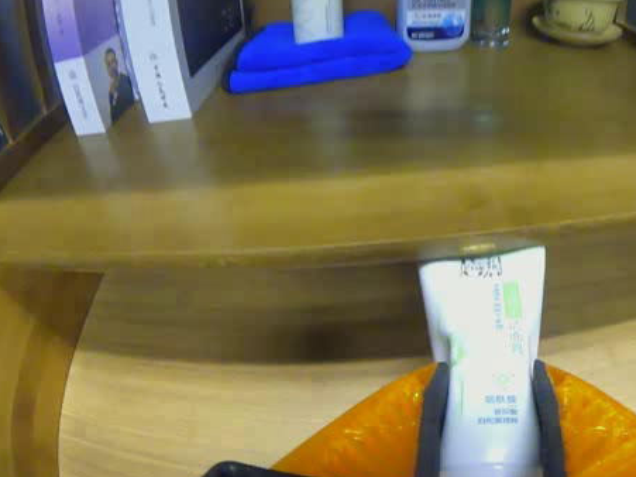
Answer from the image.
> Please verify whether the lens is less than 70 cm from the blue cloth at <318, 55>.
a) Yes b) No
a
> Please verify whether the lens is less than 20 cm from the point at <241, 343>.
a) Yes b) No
b
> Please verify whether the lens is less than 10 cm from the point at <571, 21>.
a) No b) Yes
a
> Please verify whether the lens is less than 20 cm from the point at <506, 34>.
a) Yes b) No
b
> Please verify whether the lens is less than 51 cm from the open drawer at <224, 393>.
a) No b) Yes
b
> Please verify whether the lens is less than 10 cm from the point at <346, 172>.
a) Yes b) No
b
